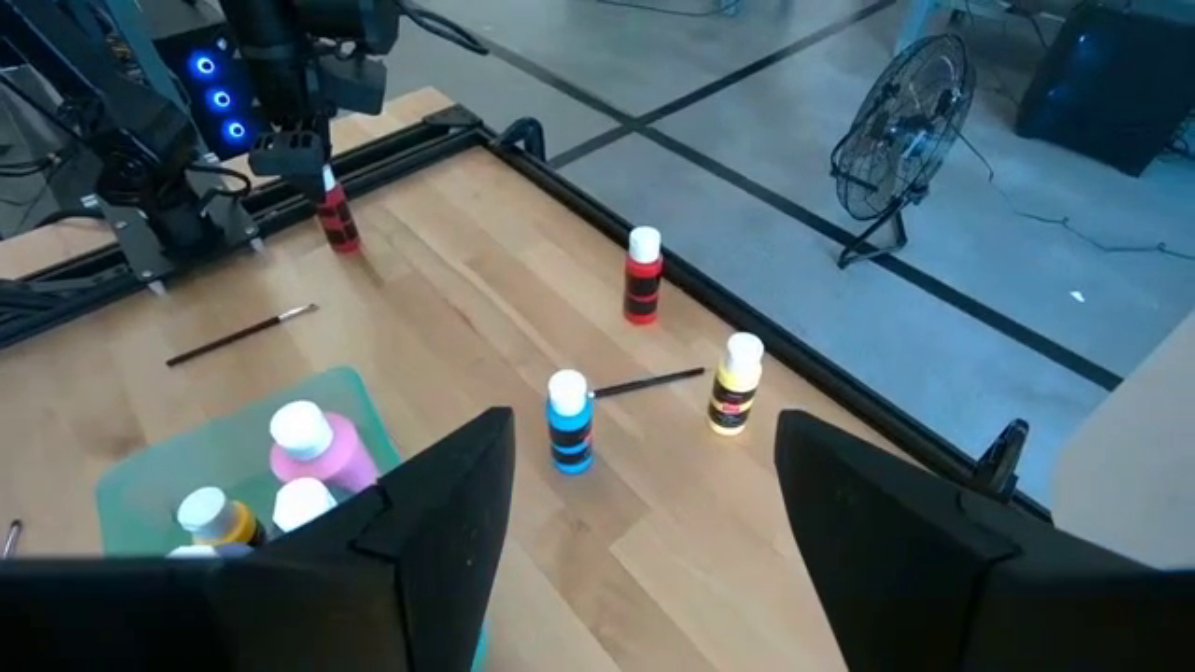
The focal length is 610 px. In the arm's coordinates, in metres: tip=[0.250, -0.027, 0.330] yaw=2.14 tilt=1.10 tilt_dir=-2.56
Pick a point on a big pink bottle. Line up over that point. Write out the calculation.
Big pink bottle: at (318, 450)
Spot straight below the gripper: below the image
Error right in the image ≈ -0.172 m
Error up in the image ≈ 0.117 m
Image right, in the arm's axes = (cos(yaw), sin(yaw)) = (cos(2.14), sin(2.14)) = (-0.539, 0.842)
Image up, in the arm's axes = (-sin(yaw), cos(yaw)) = (-0.842, -0.539)
Move = error right · image right + error up · image up = -0.172 · (-0.539, 0.842) + 0.117 · (-0.842, -0.539) = (-0.006, -0.208) m
New position = tip + move = (0.250, -0.027) + (-0.006, -0.208) = (0.244, -0.235) m
Length of the move = √((-0.006)² + (-0.208)²) = 0.208 m
Lined up before moving (within 0.02 m)? 0.208 ≥ 0.02, so no
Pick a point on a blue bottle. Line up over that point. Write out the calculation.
Blue bottle: at (570, 402)
Spot straight below the gripper: below the image
Error right in the image ≈ -0.037 m
Error up in the image ≈ 0.190 m
Image right, in the arm's axes = (cos(yaw), sin(yaw)) = (cos(2.14), sin(2.14)) = (-0.539, 0.842)
Image up, in the arm's axes = (-sin(yaw), cos(yaw)) = (-0.842, -0.539)
Move = error right · image right + error up · image up = -0.037 · (-0.539, 0.842) + 0.190 · (-0.842, -0.539) = (-0.140, -0.134) m
New position = tip + move = (0.250, -0.027) + (-0.140, -0.134) = (0.110, -0.161) m
Length of the move = √((-0.140)² + (-0.134)²) = 0.194 m
Lined up before moving (within 0.02 m)? 0.194 ≥ 0.02, so no
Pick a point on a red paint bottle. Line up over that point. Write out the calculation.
Red paint bottle: at (645, 260)
Spot straight below the gripper: below the image
Error right in the image ≈ 0.025 m
Error up in the image ≈ 0.352 m
Image right, in the arm's axes = (cos(yaw), sin(yaw)) = (cos(2.14), sin(2.14)) = (-0.539, 0.842)
Image up, in the arm's axes = (-sin(yaw), cos(yaw)) = (-0.842, -0.539)
Move = error right · image right + error up · image up = 0.025 · (-0.539, 0.842) + 0.352 · (-0.842, -0.539) = (-0.310, -0.169) m
New position = tip + move = (0.250, -0.027) + (-0.310, -0.169) = (-0.060, -0.196) m
Length of the move = √((-0.310)² + (-0.169)²) = 0.353 m
Lined up before moving (within 0.02 m)? 0.353 ≥ 0.02, so no
